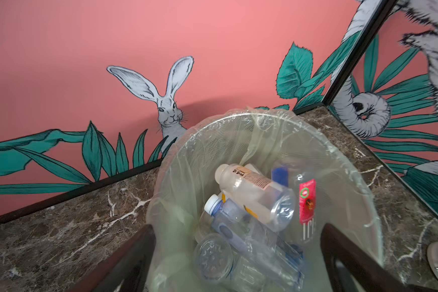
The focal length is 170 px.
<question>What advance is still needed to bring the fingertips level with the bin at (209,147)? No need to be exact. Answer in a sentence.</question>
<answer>For the fingertips to be even with the bin at (209,147), the arm must advance 0.18 metres.</answer>
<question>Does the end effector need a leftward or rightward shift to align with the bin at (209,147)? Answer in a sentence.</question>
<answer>To line up with the bin at (209,147), the gripper must shift left.</answer>
